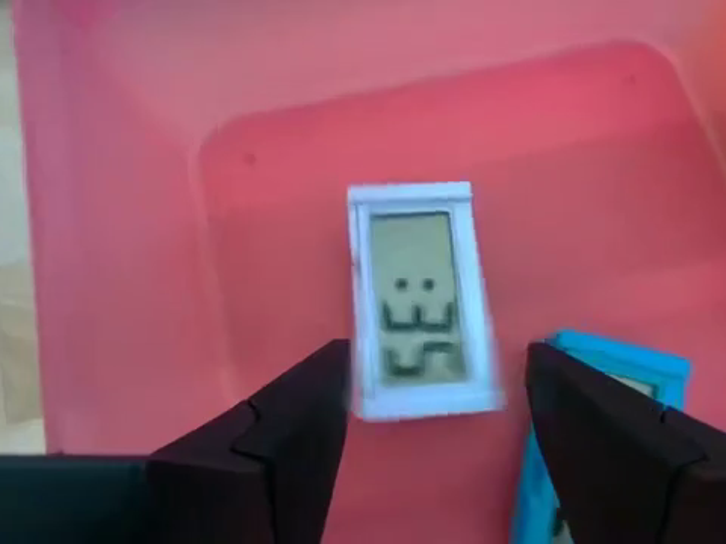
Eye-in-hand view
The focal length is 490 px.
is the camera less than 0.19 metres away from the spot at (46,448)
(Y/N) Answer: Y
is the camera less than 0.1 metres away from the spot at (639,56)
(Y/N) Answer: N
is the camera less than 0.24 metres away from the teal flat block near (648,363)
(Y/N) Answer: Y
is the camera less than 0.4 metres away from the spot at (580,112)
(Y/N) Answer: Y
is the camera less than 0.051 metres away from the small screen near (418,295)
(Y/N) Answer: N
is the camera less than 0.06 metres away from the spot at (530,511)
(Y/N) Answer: N
